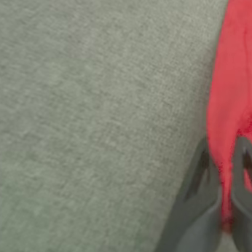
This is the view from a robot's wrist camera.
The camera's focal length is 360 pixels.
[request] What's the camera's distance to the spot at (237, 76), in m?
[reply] Estimated at 0.145 meters.
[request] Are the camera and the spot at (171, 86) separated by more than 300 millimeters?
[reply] no
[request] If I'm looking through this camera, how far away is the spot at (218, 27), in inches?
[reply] Its depth is about 7.1 inches.
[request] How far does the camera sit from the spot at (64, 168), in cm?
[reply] Looks like 11.4 centimeters.
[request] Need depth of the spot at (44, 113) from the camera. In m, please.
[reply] The camera is 0.124 meters from the spot at (44, 113).
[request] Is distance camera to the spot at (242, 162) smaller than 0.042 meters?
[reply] no
